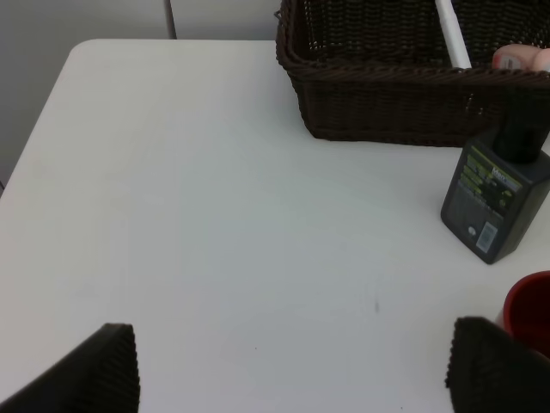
how much to nudge the hand left or right for the bottle near [499, 188]

Should be 6.5 inches to the right.

Report fingertip-to-red round cup range.

About 11.9 inches.

How far from the camera would you say the bottle near [499, 188] is?

About 15.7 inches from the camera.

